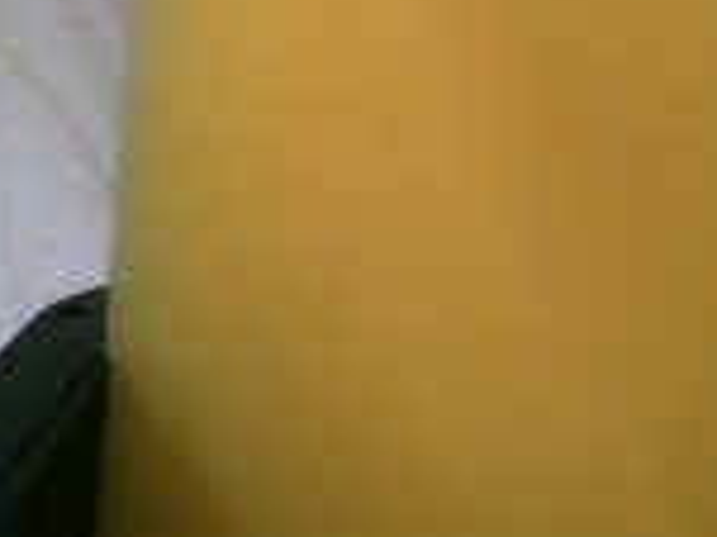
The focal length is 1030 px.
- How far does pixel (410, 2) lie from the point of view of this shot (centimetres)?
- around 7.9 centimetres
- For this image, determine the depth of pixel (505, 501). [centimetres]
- around 7.6 centimetres
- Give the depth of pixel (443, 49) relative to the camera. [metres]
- around 0.079 metres
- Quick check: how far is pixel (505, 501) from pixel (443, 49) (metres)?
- around 0.034 metres
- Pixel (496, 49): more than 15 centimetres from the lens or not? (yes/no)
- no
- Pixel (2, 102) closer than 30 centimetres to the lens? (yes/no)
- yes
